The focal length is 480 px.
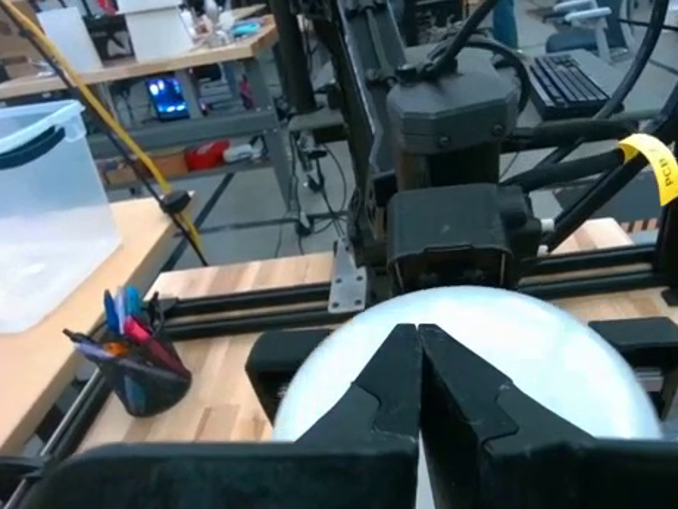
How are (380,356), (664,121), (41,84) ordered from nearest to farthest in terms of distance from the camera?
(380,356)
(664,121)
(41,84)

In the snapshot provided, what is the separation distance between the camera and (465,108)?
22.9cm

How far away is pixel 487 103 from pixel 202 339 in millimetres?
529

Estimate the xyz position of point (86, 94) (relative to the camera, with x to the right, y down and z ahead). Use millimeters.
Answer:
(-418, -265, 829)

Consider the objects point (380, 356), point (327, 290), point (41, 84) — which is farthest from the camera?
point (41, 84)

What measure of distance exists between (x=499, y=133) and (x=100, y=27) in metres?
2.014

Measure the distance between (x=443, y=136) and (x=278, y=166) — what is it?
74.81 inches

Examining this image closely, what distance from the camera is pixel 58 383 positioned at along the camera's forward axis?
25.01 inches

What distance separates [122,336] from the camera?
1.684ft

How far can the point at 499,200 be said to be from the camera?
21.6 cm

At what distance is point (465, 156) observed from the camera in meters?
0.241

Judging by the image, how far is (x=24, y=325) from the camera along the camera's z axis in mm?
728

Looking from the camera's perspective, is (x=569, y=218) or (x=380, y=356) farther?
(x=569, y=218)

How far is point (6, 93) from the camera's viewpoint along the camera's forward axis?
198.0 cm

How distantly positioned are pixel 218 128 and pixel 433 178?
6.011ft

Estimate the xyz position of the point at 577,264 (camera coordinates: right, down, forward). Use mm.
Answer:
(310, 12, 593)

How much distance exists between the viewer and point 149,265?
0.836 m

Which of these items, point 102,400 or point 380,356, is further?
point 102,400

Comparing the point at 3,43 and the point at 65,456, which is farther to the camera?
the point at 3,43

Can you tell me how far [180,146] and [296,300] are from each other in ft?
5.079

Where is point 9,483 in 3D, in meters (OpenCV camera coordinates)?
(-0.335, 0.234, 0.509)

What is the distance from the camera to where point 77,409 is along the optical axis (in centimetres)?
57.4

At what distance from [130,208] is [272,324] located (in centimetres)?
53.6
